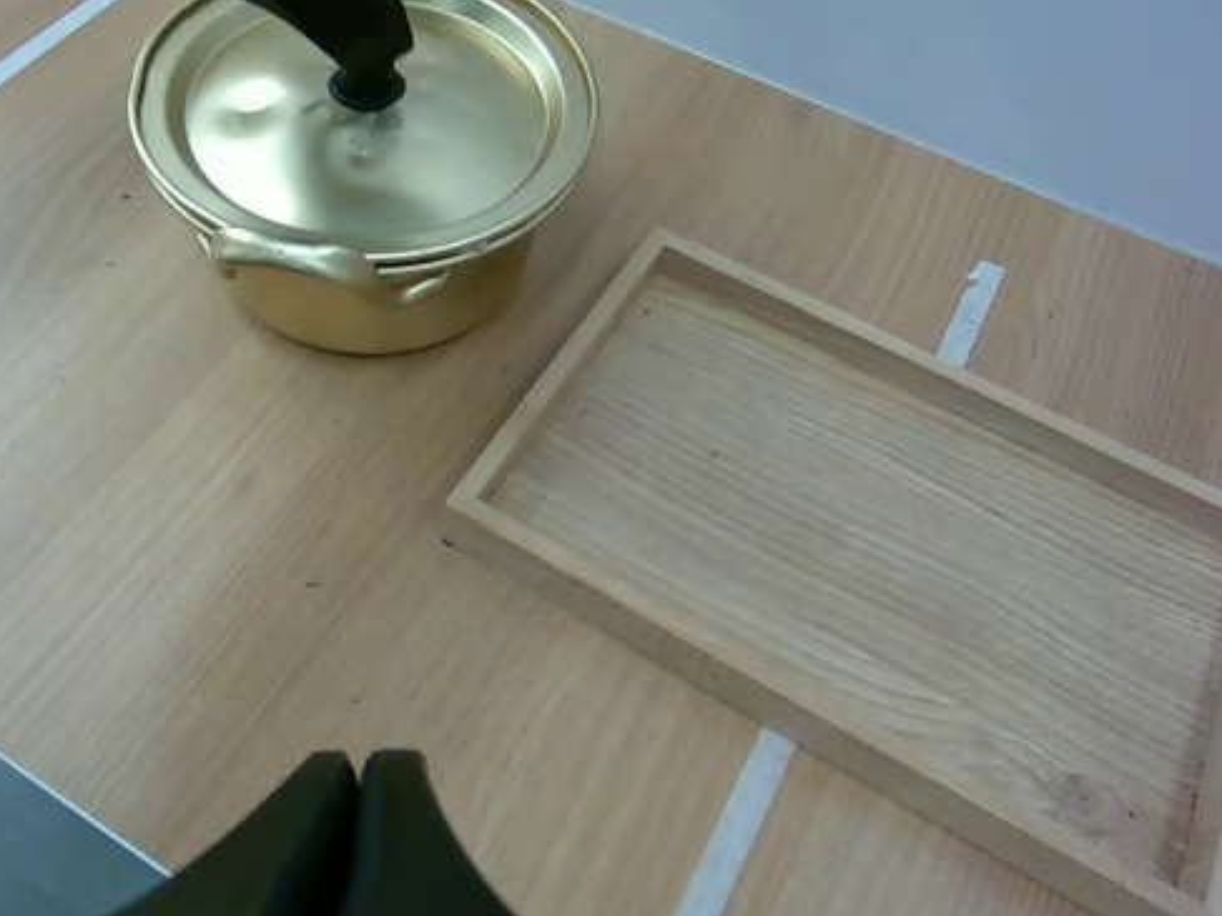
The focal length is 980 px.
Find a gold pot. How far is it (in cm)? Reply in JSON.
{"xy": [370, 232], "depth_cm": 32.3}
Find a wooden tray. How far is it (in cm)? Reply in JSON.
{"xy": [999, 613], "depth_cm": 33.3}
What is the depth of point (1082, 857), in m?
0.28
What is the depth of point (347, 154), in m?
0.34
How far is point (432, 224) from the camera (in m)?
0.33
